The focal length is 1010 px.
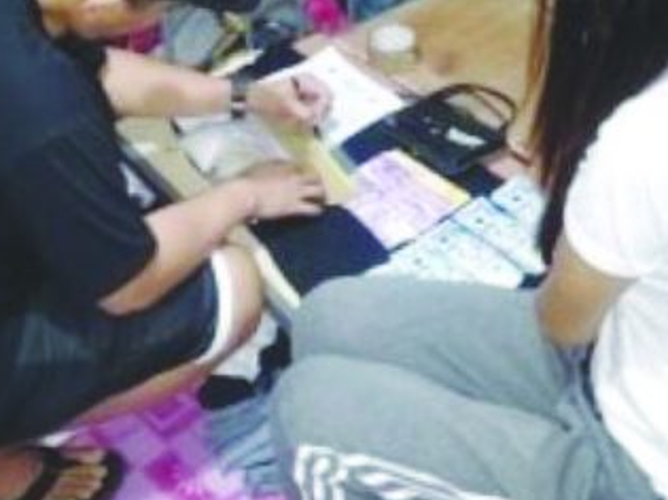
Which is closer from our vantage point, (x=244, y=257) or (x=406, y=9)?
(x=244, y=257)

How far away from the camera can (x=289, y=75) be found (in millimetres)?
1654

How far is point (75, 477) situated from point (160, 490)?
137 millimetres

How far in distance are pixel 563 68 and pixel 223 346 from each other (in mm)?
779

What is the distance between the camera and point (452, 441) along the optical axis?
1.06m

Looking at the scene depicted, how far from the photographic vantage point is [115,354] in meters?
1.40

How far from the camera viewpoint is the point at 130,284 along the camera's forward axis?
120 centimetres

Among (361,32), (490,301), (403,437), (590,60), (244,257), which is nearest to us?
(590,60)

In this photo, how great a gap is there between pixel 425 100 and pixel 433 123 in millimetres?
62

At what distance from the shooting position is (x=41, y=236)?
1.11 metres

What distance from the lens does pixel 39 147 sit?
3.40 feet

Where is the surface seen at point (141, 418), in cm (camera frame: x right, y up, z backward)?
(-33, -29, -173)

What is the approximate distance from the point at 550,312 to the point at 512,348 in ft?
0.77

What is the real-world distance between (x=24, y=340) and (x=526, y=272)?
2.22 ft

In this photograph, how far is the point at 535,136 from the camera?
0.99 meters

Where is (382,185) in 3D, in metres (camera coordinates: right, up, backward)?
(0.07, 0.10, -1.49)

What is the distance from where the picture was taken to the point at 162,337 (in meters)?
1.43

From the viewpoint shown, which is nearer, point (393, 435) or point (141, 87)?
point (393, 435)

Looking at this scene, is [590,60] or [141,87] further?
[141,87]

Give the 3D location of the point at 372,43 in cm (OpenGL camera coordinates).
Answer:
(7, 36, -173)

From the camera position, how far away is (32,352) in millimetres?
1335

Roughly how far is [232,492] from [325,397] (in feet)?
1.91

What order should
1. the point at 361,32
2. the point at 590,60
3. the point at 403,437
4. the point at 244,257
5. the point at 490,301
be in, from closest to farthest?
the point at 590,60 → the point at 403,437 → the point at 490,301 → the point at 244,257 → the point at 361,32
